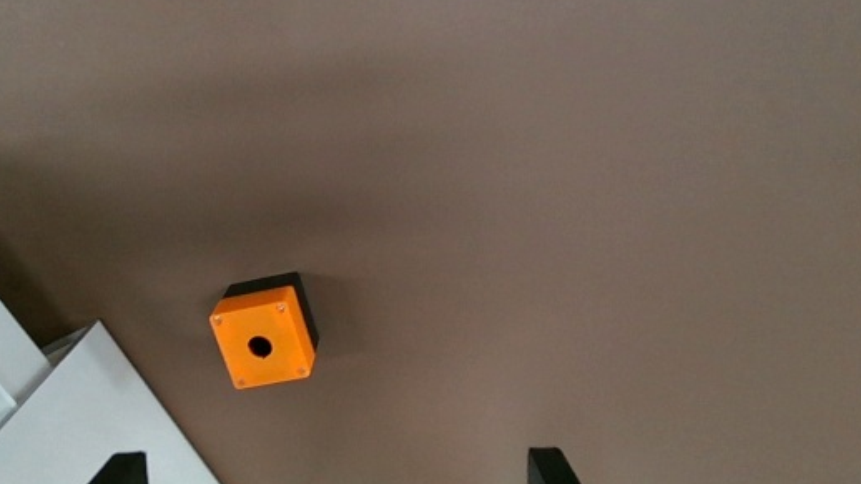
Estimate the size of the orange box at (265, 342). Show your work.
Physical size ≈ 9.9 cm
Edges: (254, 279), (273, 382)
Size in the image = √((273 - 254)² + (382 - 279)²) = 105 px
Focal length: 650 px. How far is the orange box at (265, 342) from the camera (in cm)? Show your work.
Distance = focal length · physical size / size in the image = 650 · 9.9 / 105 = 61.3 cm
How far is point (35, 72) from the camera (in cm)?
56.6
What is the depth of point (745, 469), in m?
0.67
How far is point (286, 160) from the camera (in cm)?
58.0
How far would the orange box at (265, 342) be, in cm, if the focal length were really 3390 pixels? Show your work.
Distance = focal length · physical size / size in the image = 3390 · 9.9 / 105 = 319.6 cm
